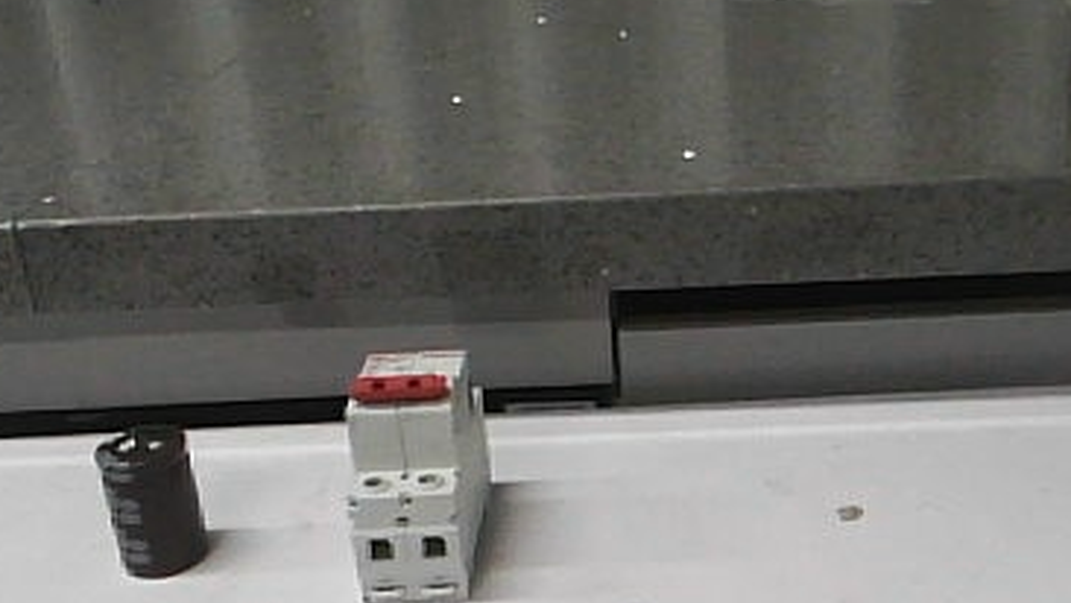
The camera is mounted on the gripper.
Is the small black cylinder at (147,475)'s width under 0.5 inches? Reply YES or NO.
NO
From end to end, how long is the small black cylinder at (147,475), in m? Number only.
0.052
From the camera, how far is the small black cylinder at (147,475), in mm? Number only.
487
